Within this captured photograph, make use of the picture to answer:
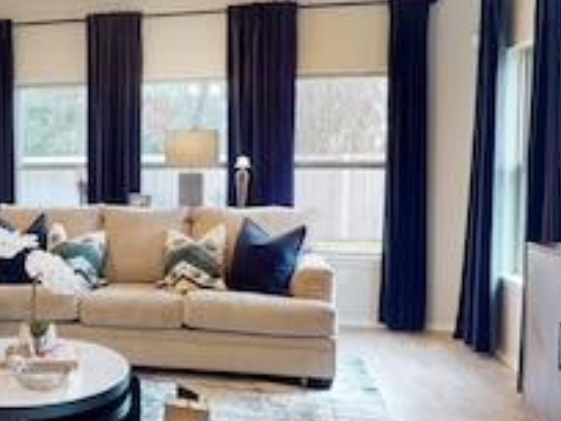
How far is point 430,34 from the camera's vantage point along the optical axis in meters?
5.49

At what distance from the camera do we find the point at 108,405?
98.9 inches

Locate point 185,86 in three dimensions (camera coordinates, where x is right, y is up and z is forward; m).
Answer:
(-0.79, 0.98, 5.58)

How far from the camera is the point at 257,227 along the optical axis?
14.5ft

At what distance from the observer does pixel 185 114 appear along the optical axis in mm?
5569

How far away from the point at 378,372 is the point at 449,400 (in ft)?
1.70

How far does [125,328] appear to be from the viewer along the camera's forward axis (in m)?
3.90

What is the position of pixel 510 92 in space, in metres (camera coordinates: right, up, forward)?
(1.34, 0.74, 4.91)

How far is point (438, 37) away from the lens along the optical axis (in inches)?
216

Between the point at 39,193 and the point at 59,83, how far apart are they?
0.94 meters

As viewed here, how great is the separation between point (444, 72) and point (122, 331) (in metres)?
3.06

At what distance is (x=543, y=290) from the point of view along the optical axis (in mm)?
3070

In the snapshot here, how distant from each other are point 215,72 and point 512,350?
2763 millimetres

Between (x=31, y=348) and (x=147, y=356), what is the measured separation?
57.6 inches

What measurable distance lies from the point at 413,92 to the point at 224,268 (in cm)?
203

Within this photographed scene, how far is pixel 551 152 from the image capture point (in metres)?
3.83

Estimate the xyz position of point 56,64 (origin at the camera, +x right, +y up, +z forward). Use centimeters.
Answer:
(-185, 121, 552)

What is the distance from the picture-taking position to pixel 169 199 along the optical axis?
5657mm
